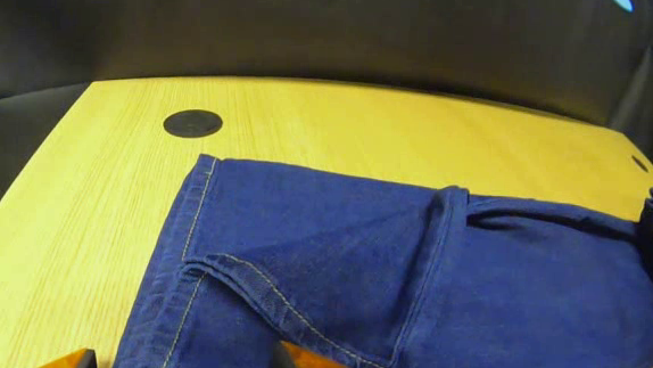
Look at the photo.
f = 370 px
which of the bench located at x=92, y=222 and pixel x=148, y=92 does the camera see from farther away Pixel x=148, y=92 is the farther one.
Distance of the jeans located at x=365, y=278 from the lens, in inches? It's roughly 7.1 inches from the lens.
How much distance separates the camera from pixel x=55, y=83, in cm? Looks like 27.0 centimeters.
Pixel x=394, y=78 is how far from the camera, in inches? 14.9 inches, roughly.
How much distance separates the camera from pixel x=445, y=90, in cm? Looks like 40.2 centimeters.
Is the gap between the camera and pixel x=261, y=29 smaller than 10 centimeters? No.
